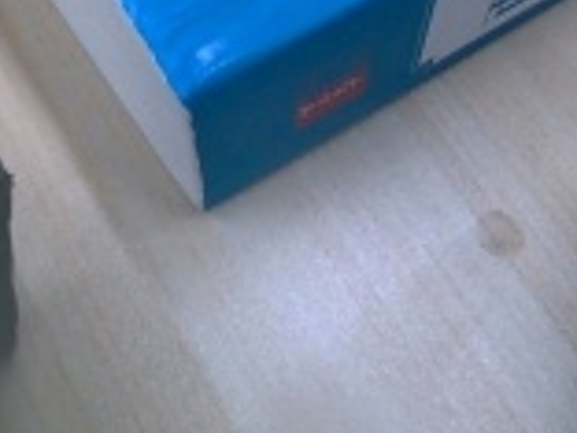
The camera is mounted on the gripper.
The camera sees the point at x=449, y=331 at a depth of 10.3 centimetres.
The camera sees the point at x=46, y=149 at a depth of 11.3 centimetres.
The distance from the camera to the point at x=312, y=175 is 11.2 centimetres.
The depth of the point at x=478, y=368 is 10.2 centimetres.
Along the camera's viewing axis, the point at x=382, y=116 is 11.6 centimetres out.
